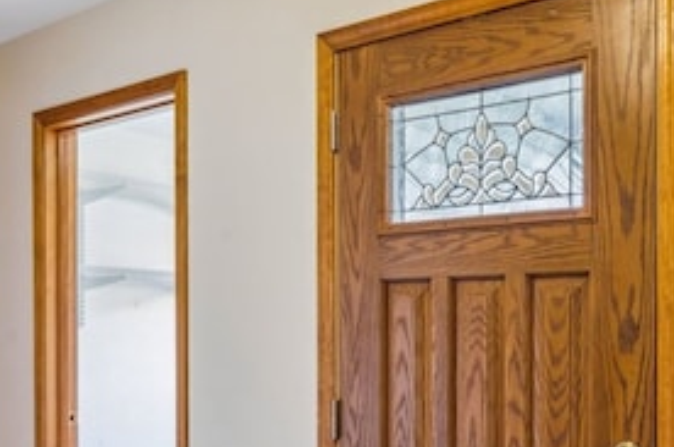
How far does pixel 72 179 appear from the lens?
334cm

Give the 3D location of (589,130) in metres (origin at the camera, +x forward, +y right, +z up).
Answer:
(1.59, 0.57, 0.21)

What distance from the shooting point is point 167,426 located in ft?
16.2

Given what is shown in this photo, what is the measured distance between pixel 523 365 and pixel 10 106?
105 inches

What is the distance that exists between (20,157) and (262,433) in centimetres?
179

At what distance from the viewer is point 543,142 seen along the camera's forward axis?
169cm

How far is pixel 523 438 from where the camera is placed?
5.29 feet

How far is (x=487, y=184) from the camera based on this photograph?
5.85 ft

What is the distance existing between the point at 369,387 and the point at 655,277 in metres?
0.85

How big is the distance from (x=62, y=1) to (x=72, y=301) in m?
1.14

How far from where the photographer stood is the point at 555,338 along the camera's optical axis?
5.20ft

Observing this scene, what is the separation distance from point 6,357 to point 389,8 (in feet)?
7.60

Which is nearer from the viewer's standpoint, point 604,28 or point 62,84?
point 604,28

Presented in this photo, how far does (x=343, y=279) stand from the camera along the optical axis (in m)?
2.07

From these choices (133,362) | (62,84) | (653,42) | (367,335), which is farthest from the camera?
(133,362)

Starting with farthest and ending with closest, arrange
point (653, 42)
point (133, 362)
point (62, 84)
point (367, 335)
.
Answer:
point (133, 362), point (62, 84), point (367, 335), point (653, 42)

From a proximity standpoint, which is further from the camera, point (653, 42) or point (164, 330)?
point (164, 330)

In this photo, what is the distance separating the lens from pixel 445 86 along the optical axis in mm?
1894

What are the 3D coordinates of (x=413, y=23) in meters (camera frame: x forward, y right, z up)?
(1.99, 0.22, 0.51)

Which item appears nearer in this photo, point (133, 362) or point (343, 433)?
point (343, 433)

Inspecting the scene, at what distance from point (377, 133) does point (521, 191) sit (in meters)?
0.49

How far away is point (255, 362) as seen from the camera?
2302 millimetres

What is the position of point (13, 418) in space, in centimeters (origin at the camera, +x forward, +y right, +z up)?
(330, -130, -84)
